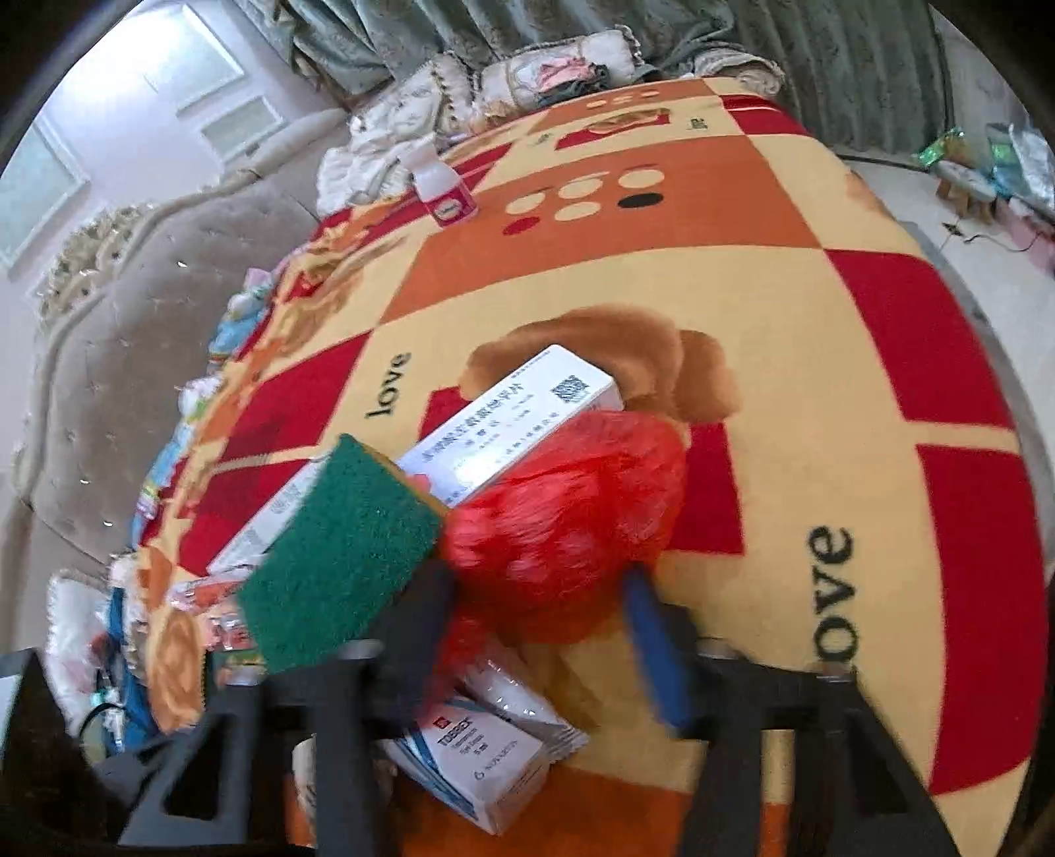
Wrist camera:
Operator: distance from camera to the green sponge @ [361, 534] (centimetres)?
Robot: 13.1
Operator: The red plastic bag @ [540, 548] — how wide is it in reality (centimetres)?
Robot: 4.5
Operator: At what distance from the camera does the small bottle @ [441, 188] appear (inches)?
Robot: 13.6
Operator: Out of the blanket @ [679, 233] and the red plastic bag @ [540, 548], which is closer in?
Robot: red plastic bag
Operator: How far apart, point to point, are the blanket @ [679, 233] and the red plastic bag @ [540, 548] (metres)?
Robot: 0.227
